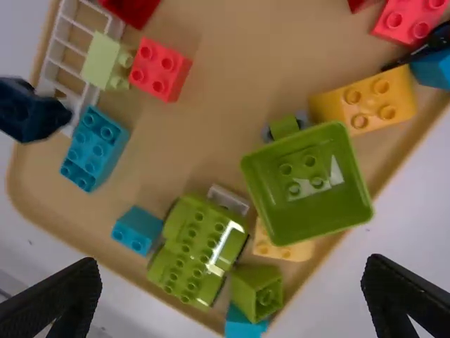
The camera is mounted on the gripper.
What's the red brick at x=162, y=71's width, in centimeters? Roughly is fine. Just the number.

4

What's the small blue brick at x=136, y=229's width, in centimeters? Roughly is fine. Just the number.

3

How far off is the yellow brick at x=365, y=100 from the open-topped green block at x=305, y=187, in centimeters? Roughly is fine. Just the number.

7

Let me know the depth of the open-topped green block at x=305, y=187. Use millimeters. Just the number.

182

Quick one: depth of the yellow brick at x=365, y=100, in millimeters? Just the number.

169

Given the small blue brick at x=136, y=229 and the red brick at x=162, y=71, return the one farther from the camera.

small blue brick

